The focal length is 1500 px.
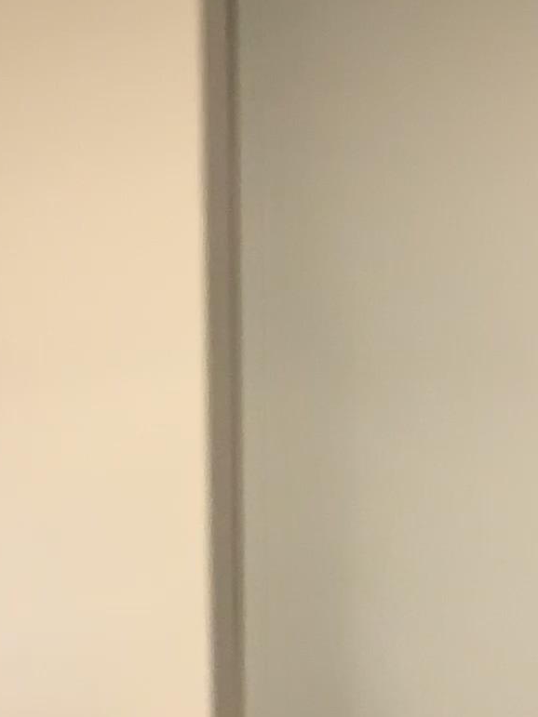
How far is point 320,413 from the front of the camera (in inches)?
88.3

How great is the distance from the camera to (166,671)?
217cm

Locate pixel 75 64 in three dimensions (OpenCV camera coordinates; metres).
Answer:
(-0.26, -0.39, 2.03)

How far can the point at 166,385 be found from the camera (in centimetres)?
210

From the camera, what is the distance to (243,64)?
2.16m

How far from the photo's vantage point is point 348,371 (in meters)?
2.23

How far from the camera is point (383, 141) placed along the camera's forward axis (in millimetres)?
2172

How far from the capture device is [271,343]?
7.31 ft

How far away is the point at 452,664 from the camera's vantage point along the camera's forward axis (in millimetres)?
2303

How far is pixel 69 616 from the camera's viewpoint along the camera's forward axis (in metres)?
2.16
